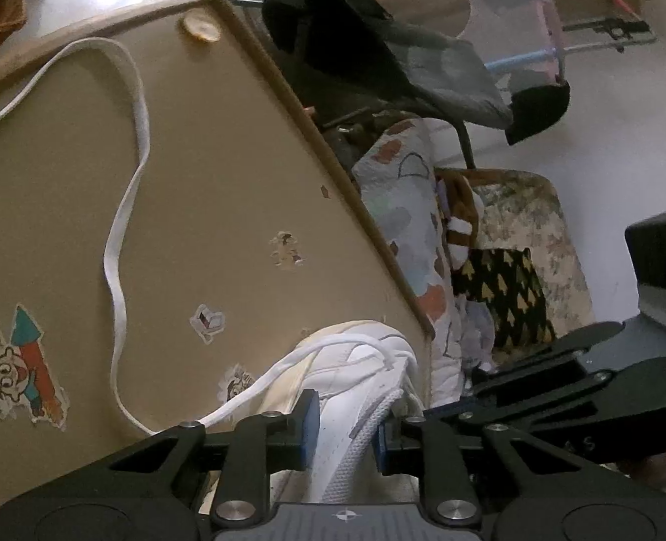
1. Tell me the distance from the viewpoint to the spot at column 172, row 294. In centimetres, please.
I'd say 15.4 centimetres.
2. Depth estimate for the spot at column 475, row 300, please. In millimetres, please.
That's 1217 millimetres.
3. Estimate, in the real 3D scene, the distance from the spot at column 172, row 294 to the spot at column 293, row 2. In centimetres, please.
approx 73.7 centimetres
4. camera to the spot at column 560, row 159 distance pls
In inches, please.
About 65.8 inches.
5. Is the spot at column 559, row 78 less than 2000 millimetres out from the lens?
yes
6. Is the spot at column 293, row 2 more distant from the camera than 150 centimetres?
no
